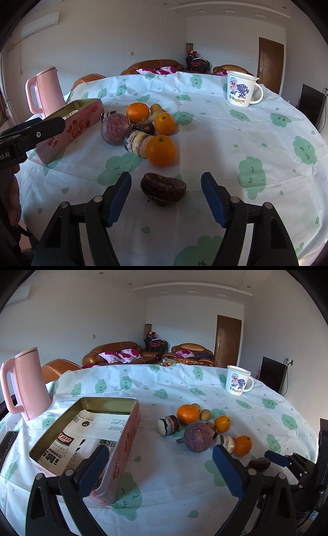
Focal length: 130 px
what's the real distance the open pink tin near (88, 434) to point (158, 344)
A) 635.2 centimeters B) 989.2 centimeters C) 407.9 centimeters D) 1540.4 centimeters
C
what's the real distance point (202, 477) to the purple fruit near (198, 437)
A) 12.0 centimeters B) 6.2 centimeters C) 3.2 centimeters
B
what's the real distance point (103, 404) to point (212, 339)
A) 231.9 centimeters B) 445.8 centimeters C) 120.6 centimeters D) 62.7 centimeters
B
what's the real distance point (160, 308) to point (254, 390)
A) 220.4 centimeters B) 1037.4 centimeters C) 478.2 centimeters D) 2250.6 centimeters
C
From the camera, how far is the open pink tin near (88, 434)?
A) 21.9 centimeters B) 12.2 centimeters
A
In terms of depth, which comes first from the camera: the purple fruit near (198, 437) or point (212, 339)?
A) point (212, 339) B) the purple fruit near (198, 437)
B
